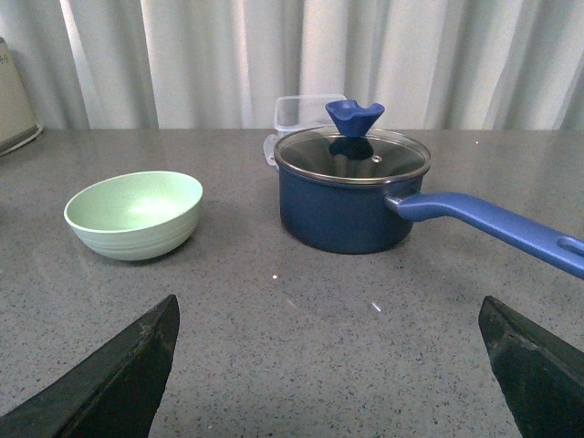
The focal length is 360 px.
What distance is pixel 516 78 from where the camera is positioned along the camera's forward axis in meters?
0.766

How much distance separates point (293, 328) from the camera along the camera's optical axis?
0.299 metres

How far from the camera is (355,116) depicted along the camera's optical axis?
363mm

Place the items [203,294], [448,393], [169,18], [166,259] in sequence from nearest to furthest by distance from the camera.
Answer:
[448,393] → [203,294] → [166,259] → [169,18]

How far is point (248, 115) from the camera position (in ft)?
2.555

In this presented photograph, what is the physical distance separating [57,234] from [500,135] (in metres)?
0.800

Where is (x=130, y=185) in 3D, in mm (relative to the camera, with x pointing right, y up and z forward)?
(-192, 45, 429)

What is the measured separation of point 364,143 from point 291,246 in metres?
0.137

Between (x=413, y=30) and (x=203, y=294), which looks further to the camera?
(x=413, y=30)

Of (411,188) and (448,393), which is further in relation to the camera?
(411,188)

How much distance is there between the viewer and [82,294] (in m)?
0.335

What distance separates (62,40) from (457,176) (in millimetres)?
780

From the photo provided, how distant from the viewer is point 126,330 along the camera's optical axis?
82 mm

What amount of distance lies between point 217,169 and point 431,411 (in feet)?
1.527

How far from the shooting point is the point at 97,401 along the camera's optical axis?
0.065 meters

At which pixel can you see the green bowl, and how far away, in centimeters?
(135, 214), 43.2 centimeters

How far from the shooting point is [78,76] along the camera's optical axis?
28.71 inches

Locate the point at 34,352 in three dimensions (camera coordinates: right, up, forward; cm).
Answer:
(-19.9, -10.0, 27.8)
